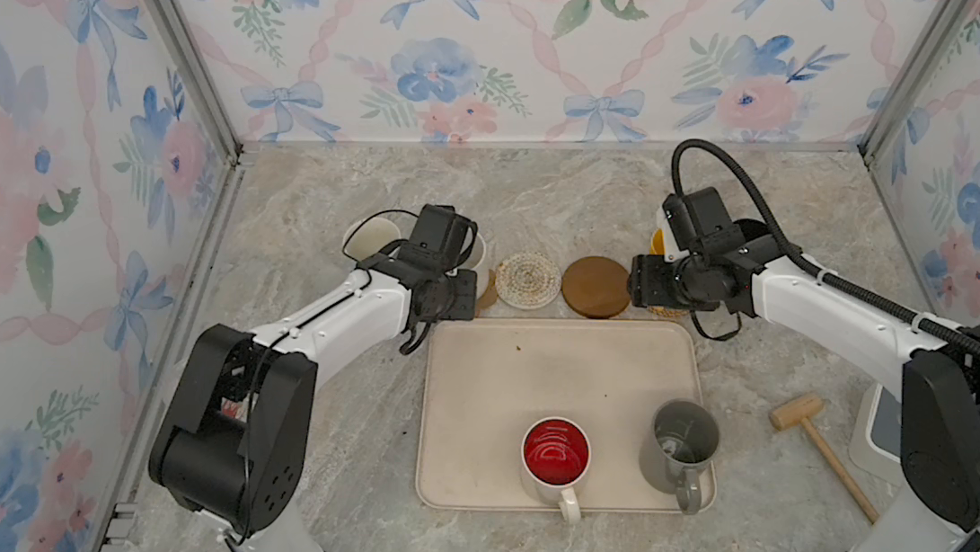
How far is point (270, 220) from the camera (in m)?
1.128
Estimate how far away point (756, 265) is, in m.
0.655
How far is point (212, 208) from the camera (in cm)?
120.3
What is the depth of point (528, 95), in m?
1.188
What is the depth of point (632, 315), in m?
1.018
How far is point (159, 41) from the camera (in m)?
1.041
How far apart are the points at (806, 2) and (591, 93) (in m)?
0.366
